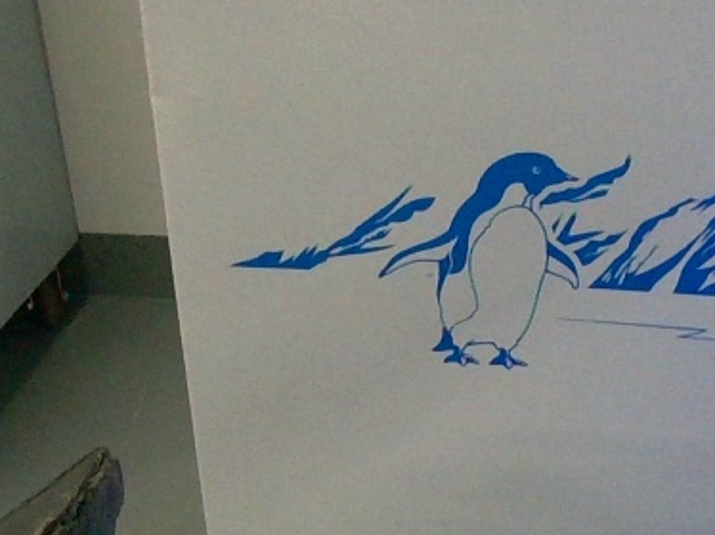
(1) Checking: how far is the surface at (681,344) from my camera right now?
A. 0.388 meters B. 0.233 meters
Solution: A
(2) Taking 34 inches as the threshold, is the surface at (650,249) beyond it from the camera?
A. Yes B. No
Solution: B
